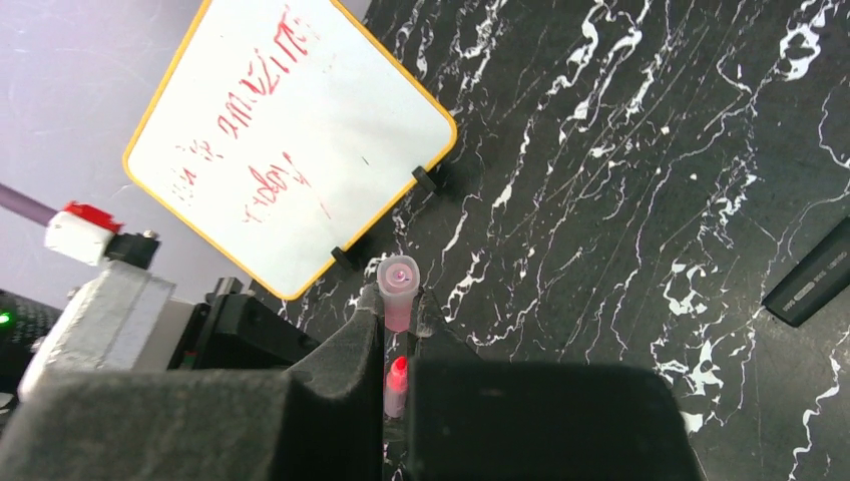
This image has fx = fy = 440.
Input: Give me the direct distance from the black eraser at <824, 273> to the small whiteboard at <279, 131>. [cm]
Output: Going straight from the black eraser at <824, 273> to the small whiteboard at <279, 131> covers 48.8 cm.
